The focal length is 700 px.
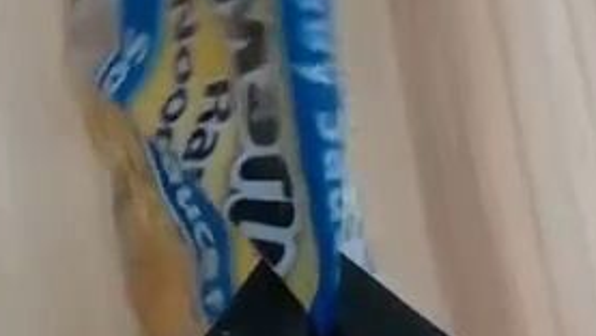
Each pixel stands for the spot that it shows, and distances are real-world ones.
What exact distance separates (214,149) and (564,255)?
23.7cm

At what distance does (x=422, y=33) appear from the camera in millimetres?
297

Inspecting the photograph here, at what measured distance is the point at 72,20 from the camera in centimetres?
24.9

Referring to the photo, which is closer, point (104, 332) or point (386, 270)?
point (104, 332)

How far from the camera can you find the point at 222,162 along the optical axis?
0.359 ft

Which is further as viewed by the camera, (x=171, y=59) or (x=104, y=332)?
(x=104, y=332)

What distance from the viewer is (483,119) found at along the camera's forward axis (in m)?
0.302

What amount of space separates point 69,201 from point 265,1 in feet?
0.556

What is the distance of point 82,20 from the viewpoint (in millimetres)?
251

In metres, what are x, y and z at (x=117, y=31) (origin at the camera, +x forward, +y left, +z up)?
(0.138, 0.037, 0.028)

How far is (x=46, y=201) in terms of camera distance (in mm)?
239

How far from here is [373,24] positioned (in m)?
0.290

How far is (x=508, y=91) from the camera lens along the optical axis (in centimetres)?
30.8

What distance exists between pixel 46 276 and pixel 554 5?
0.245 m

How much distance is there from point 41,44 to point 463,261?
0.185 metres

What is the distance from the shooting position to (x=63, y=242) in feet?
0.785

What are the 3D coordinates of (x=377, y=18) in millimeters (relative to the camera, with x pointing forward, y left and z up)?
(291, -32, 62)

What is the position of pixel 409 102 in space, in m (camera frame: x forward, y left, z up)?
(0.291, -0.045, 0.027)

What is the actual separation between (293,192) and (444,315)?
20.6cm

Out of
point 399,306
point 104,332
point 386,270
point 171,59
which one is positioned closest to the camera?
point 399,306

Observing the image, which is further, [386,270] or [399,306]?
[386,270]

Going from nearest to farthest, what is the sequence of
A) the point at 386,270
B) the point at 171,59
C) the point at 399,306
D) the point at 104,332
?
1. the point at 399,306
2. the point at 171,59
3. the point at 104,332
4. the point at 386,270

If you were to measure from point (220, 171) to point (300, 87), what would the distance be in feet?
0.081
